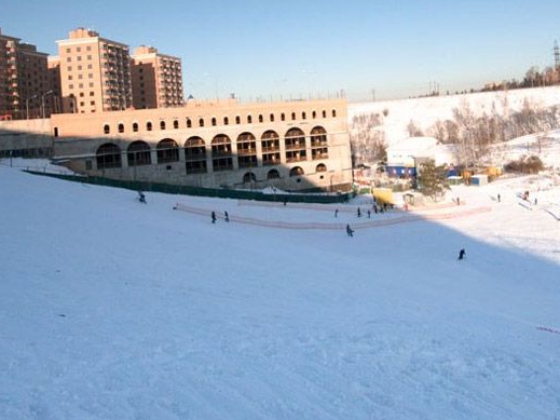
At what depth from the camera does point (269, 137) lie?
67574mm

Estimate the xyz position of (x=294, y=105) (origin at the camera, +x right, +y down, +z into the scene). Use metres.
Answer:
(1.91, -14.15, 68.62)

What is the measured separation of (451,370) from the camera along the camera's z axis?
31.8 feet

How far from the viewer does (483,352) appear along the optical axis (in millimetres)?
10908

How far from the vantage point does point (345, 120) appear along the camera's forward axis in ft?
235

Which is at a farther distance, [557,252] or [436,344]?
[557,252]

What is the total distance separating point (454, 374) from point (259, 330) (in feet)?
13.4

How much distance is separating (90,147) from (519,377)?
180 feet

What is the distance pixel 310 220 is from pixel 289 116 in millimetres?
34936

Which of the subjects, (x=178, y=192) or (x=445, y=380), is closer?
(x=445, y=380)

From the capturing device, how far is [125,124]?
59.2 meters

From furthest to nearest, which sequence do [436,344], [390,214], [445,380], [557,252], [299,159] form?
[299,159], [390,214], [557,252], [436,344], [445,380]

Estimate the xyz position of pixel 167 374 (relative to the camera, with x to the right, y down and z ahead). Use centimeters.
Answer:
(-182, 266, 857)

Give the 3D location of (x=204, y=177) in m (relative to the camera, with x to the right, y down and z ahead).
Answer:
(-9.19, -4.01, 62.85)

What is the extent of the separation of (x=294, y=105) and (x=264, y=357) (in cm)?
6138

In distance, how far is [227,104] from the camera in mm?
68841

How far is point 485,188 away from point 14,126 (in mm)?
50708

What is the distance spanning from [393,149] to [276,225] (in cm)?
4603

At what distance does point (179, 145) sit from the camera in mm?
62274

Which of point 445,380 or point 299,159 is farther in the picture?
point 299,159

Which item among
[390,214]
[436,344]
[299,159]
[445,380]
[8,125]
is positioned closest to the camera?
[445,380]

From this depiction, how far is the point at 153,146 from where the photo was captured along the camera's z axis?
200 feet

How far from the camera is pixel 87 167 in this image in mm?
56854
